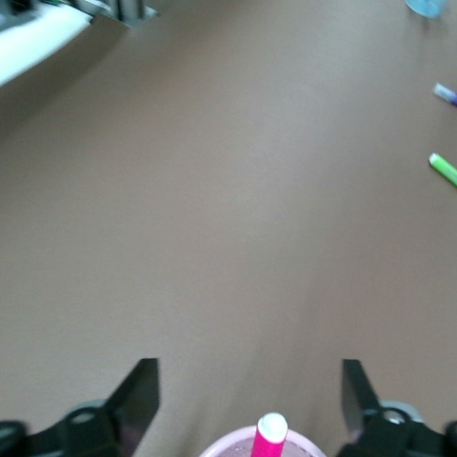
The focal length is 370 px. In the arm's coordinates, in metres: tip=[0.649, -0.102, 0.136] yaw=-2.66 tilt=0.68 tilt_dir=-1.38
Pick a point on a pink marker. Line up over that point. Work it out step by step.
Pink marker: at (272, 427)
Going straight down, the gripper lands at: (222, 410)
Offset right in the picture ≈ 0.017 m
Offset up in the picture ≈ -0.020 m
Picture right, in the arm's axes = (cos(yaw), sin(yaw)) = (cos(-2.66), sin(-2.66)) = (-0.886, -0.463)
Picture up, in the arm's axes = (-sin(yaw), cos(yaw)) = (0.463, -0.886)
Move = offset right × picture right + offset up × picture up = 0.017 × (-0.886, -0.463) + (-0.020) × (0.463, -0.886) = (-0.024, 0.010) m
New position = tip + move = (0.649, -0.102) + (-0.024, 0.010) = (0.625, -0.092) m
Distance to move = √((-0.024)² + 0.010²) = 0.026 m
Lined up to begin with (within 0.02 m)? 0.026 ≥ 0.02, so no
